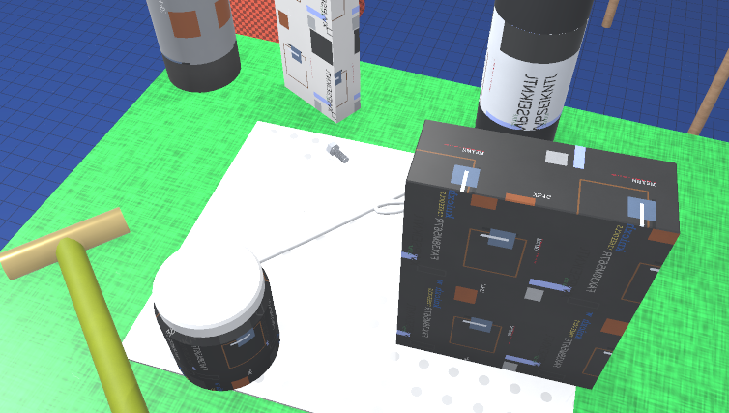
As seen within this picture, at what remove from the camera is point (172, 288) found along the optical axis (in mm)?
482

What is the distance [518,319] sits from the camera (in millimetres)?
485

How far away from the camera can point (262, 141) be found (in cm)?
72.5

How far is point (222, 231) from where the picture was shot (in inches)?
25.29

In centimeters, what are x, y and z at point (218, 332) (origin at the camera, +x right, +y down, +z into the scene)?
(-10.3, 8.9, 46.9)

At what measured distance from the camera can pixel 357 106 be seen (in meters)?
0.76

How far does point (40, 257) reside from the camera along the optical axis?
0.60m

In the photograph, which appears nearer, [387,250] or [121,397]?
[121,397]

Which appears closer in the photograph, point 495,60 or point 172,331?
point 172,331

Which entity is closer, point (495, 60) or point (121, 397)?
point (121, 397)

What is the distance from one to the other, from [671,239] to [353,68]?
0.41m

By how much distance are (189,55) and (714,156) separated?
1.917 feet

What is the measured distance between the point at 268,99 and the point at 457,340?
38.7 cm

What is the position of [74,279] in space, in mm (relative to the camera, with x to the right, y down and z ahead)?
(-252, 63, 580)

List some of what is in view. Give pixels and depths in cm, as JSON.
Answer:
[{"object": "box", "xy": [529, 250], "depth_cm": 42.5}, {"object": "hammer", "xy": [92, 314], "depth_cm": 55.5}, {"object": "jar", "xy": [217, 313], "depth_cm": 46.8}, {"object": "bolt", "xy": [336, 152], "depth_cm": 70.0}]

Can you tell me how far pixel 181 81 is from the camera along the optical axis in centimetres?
77.8

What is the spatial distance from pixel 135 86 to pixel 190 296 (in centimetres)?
158.4

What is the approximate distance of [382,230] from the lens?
642mm
